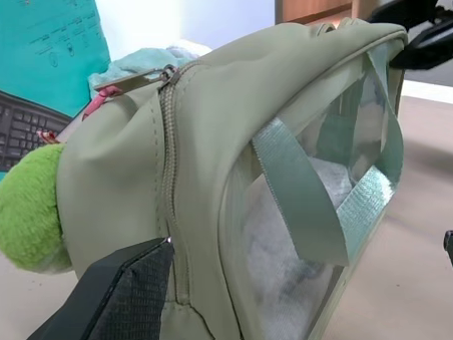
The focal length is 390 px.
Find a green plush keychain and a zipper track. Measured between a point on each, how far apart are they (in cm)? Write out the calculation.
Green plush keychain: pixel (25, 219), depth ≈ 14.5 cm
Zipper track: pixel (167, 90), depth ≈ 14.9 cm
Difference in the image plane ≈ 7.2 cm
Depth difference = 14.9 - 14.5 = 0.4 cm
Distance = sqrt(difference in the image plane^2 + depth difference^2) = sqrt(7.2^2 + 0.4^2) = 7.2 cm
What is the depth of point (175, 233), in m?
0.149
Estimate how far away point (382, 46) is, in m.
0.254
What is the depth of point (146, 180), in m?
0.147
